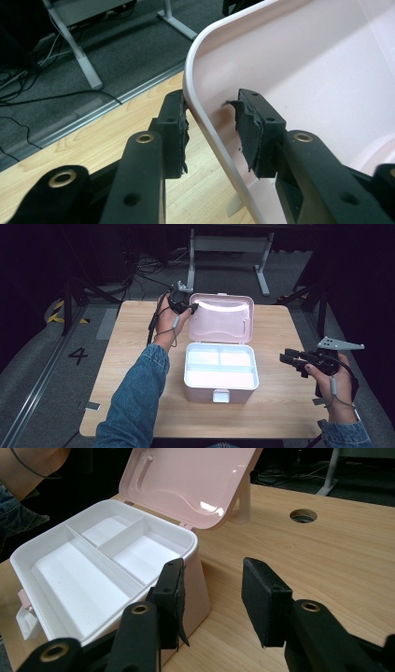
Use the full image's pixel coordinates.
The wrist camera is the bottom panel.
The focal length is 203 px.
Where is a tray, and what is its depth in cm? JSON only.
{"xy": [93, 564], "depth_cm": 25.4}
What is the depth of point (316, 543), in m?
0.35
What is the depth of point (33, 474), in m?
0.29
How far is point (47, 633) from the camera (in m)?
0.15
